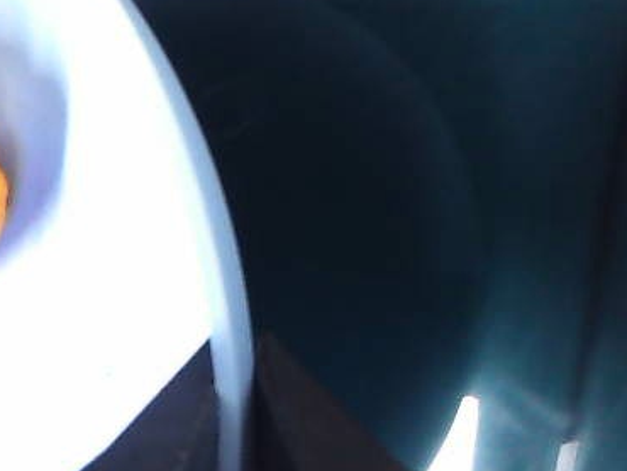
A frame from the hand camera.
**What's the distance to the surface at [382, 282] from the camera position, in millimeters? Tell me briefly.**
The surface at [382, 282] appears at a camera distance of 161 millimetres.

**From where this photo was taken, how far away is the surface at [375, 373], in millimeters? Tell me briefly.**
Seen from the camera, the surface at [375, 373] lies at a depth of 163 millimetres.

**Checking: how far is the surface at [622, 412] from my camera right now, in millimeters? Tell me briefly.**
The z-distance from the camera to the surface at [622, 412] is 143 millimetres.

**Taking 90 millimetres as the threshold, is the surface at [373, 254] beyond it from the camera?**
Yes.

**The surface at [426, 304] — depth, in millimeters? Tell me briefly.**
The distance between the lens and the surface at [426, 304] is 158 millimetres.

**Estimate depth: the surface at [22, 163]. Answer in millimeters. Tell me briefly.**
The z-distance from the camera to the surface at [22, 163] is 155 millimetres.

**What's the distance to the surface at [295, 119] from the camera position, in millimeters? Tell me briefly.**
Seen from the camera, the surface at [295, 119] lies at a depth of 167 millimetres.

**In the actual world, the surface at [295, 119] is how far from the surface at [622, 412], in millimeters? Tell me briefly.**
Going straight from the surface at [295, 119] to the surface at [622, 412] covers 84 millimetres.

